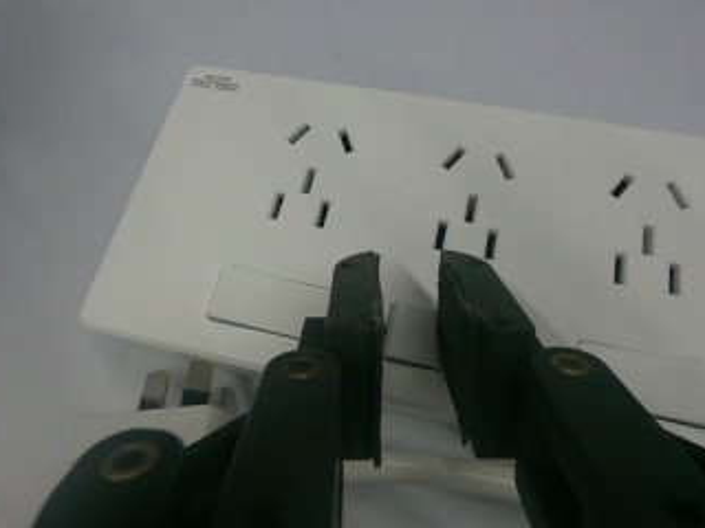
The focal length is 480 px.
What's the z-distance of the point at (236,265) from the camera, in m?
0.125m
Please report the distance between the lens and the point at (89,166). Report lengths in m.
0.170m
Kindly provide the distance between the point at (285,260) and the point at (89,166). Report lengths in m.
0.095m
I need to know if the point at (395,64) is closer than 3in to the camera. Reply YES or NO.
NO
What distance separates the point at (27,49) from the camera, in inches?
7.6in
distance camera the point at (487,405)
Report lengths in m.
0.072m
